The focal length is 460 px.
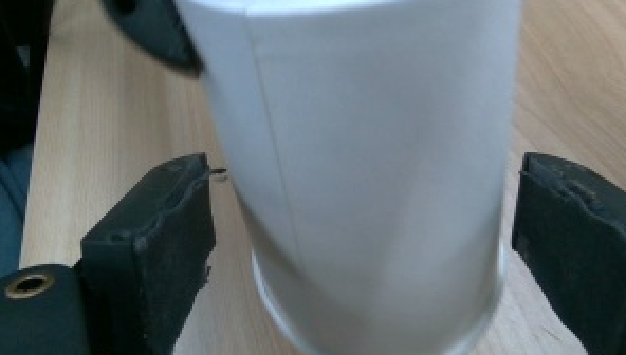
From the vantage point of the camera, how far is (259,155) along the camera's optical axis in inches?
3.36

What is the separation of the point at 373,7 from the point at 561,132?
17.5 centimetres

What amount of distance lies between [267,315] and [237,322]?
0.01 m

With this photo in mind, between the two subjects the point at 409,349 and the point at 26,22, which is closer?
the point at 409,349

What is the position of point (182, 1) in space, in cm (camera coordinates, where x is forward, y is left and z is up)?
(7.1, 2.0, 2.8)

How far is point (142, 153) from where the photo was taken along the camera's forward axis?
24.5 cm

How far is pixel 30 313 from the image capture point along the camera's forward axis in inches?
2.44

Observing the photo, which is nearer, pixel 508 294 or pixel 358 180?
pixel 358 180

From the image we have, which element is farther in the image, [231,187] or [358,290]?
[231,187]

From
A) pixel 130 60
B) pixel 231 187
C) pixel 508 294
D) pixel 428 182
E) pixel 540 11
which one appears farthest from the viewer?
pixel 130 60

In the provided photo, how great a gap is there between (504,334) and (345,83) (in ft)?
0.43

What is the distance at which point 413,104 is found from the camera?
0.238 feet

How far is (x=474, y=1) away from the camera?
0.07 meters

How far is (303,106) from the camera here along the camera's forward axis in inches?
2.89

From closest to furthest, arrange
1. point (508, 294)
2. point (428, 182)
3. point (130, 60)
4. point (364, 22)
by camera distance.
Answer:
point (364, 22), point (428, 182), point (508, 294), point (130, 60)

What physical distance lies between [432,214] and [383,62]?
35 millimetres

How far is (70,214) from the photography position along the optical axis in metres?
0.23

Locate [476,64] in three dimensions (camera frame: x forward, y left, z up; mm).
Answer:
(73, -27, 18)

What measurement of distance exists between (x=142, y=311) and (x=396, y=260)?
0.05 meters

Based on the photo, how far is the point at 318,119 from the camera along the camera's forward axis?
0.244 feet

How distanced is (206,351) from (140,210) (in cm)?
12.2

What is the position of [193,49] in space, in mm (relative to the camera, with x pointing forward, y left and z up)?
(79, 20, 22)

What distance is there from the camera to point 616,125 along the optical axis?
19.8 cm
